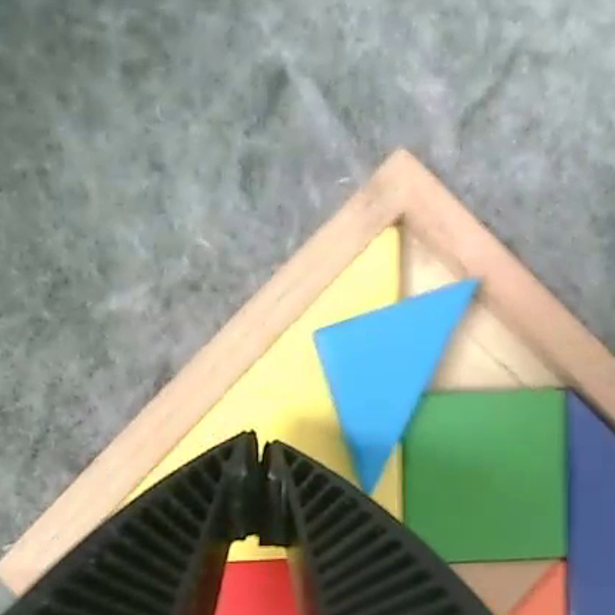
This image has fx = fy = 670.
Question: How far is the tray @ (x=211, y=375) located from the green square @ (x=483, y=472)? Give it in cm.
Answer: 6.3

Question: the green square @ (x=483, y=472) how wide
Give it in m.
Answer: 0.036

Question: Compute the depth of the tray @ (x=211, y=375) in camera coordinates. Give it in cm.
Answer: 14.2

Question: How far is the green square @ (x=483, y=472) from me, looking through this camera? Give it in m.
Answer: 0.147

